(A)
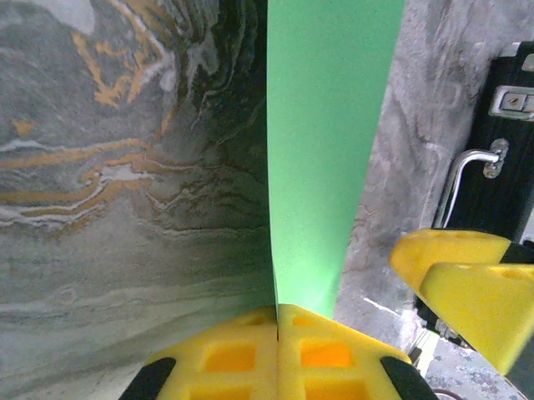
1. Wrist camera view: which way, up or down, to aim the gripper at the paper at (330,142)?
Up.
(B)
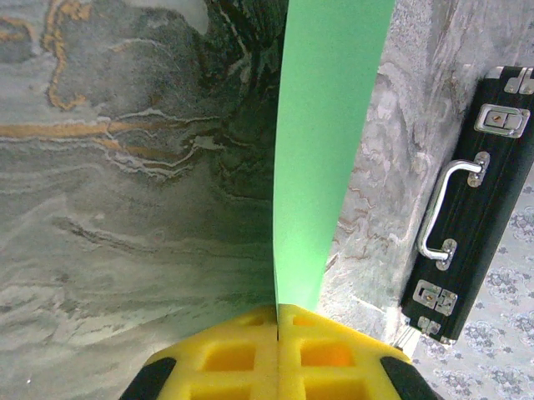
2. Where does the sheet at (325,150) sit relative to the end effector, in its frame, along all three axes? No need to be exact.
Right 2 cm / up 4 cm / forward 4 cm.
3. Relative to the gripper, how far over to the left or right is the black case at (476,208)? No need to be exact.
Right 20 cm.
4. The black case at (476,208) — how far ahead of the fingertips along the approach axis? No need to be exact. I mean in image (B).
23 cm.
